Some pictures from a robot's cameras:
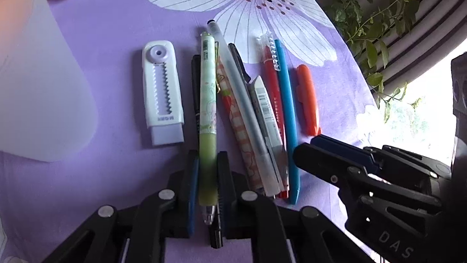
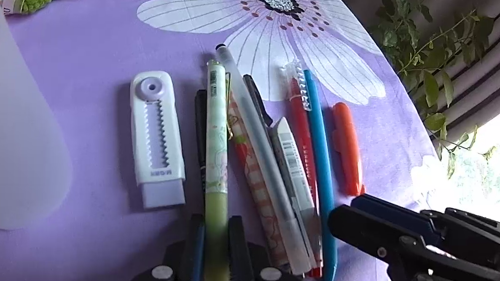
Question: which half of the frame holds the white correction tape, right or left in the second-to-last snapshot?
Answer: Left.

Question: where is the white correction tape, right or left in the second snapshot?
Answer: Left.

